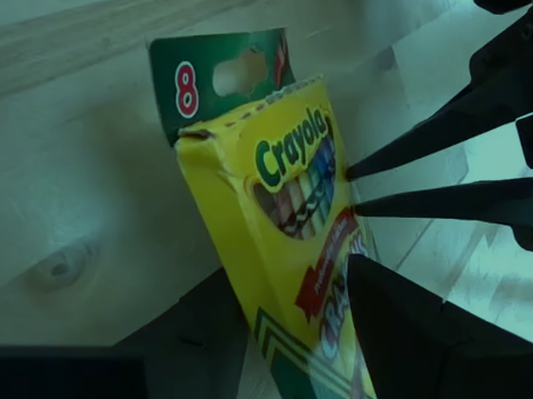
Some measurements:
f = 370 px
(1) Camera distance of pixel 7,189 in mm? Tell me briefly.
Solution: The camera is separated from pixel 7,189 by 72 millimetres.
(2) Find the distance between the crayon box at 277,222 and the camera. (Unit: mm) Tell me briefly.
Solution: The crayon box at 277,222 has a depth from the camera of 84 millimetres.
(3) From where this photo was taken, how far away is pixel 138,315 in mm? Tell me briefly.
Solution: The distance from the camera to pixel 138,315 is 89 millimetres.
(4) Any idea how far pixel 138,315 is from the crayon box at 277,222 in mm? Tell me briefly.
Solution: The vector from pixel 138,315 to the crayon box at 277,222 has a length of 41 millimetres.
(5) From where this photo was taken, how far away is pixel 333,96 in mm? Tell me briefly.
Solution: In camera coordinates, pixel 333,96 has a depth of 136 millimetres.
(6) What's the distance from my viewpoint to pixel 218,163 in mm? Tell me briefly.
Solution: The distance from the camera to pixel 218,163 is 72 millimetres.
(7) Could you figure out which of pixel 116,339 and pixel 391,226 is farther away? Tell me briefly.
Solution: Given pixel 116,339 and pixel 391,226, the farther one from the lens is pixel 391,226.
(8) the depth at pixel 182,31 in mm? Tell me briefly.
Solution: Along the camera's viewing axis, pixel 182,31 is 97 millimetres out.
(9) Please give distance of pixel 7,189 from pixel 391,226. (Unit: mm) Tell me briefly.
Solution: Pixel 7,189 and pixel 391,226 sit about 139 millimetres from each other.
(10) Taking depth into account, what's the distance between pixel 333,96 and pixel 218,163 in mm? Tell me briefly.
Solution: The distance from pixel 333,96 to pixel 218,163 is 79 millimetres.
